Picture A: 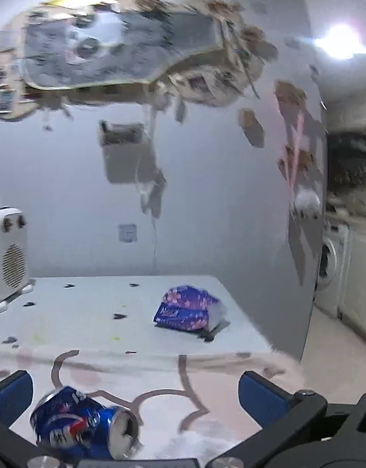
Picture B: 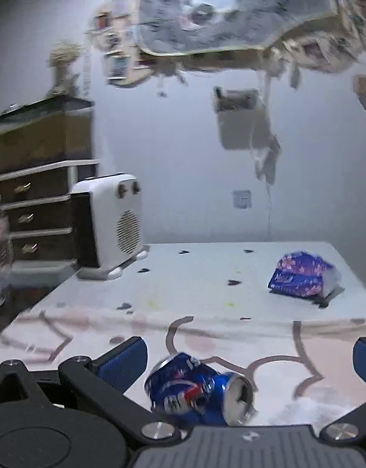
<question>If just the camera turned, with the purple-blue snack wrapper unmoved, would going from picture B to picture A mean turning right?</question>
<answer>yes</answer>
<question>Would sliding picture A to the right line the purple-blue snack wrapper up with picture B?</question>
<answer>yes</answer>
